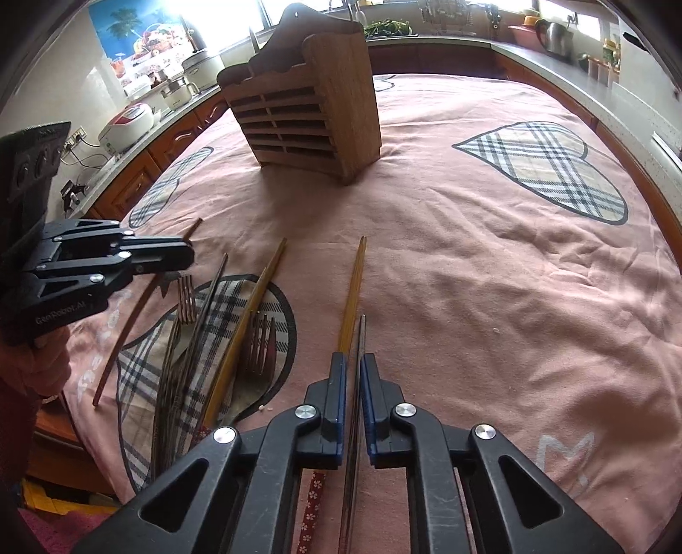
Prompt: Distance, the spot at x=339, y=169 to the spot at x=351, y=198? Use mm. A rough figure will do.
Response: ~33 mm

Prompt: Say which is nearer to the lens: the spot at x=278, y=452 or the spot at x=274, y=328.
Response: the spot at x=278, y=452

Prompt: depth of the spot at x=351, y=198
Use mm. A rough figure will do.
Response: ~208 mm

